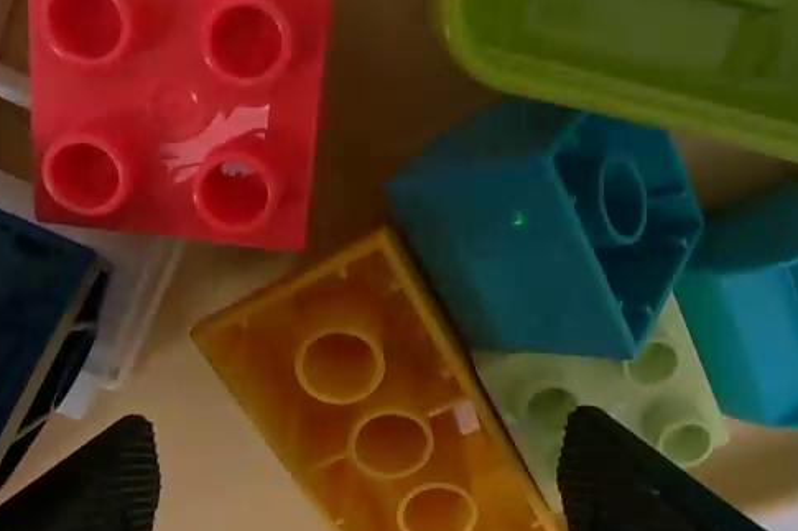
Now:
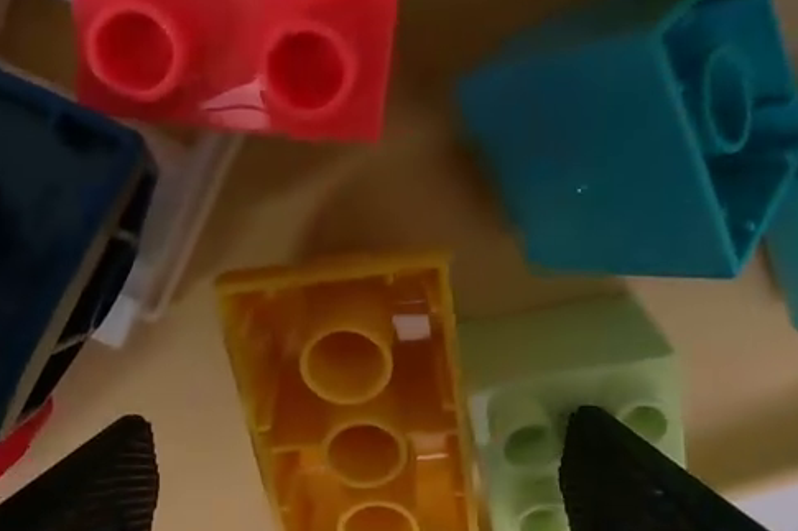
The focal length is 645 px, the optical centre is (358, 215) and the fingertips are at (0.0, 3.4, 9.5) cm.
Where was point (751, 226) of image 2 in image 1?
[647, 308]
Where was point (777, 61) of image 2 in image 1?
[667, 158]
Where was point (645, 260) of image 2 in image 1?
[555, 339]
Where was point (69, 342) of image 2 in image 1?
[32, 425]
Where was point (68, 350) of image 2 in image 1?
[30, 434]
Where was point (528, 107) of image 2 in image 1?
[446, 207]
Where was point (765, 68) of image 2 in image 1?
[659, 165]
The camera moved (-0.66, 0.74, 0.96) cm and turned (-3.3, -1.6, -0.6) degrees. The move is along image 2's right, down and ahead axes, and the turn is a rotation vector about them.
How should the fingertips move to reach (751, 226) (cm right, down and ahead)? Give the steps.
Match in image 1: (647, 308)
Lens distortion: small
Without the rotation = (647, 308) rotated by (3.3, 1.6, 0.6) degrees = (666, 274)
Parallax in x = 666 - 751 = -85 px
Pixels from centre = 666 - 358 = 308 px
Depth = (focal length * move right - pixels from centre * move ahead) / parallax = (645 * (-0.66) - 308 * 0.96) / (-85) = (-425.7 - 295.68) / (-85) = -721.38 / (-85) = 8.5 cm
Right of the camera = (x - centre x) * depth / focal length = (751 - 358) * 8.5 / 645 = 5.2 cm
Down from the camera = (y - centre y) * depth / focal length = (226 - 215) * 8.5 / 645 = 0.1 cm
Offset = (right, down, depth) - fingertips = (5.2, 0.1, 8.5) - (0.0, 3.4, 9.5) = (5.2, -3.3, -1.0) cm
Would closing now pinch that exact spot? no
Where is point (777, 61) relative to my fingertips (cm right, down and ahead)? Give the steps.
Match in image 1: (667, 158)
Lens distortion: small
Without the rotation = (667, 158) rotated by (3.3, 1.6, 0.6) degrees = (692, 123)
Parallax in x = 692 - 777 = -85 px
Pixels from centre = 692 - 358 = 334 px
Depth = (focal length * move right - pixels from centre * move ahead) / parallax = (645 * (-0.66) - 334 * 0.96) / (-85) = (-425.7 - 320.64) / (-85) = -746.34 / (-85) = 8.8 cm
Right of the camera = (x - centre x) * depth / focal length = (777 - 358) * 8.8 / 645 = 5.7 cm
Down from the camera = (y - centre y) * depth / focal length = (61 - 215) * 8.8 / 645 = -2.1 cm
Offset = (right, down, depth) - fingertips = (5.7, -2.1, 8.8) - (0.0, 3.4, 9.5) = (5.7, -5.5, -0.7) cm
Would closing now pinch that exact spot? no
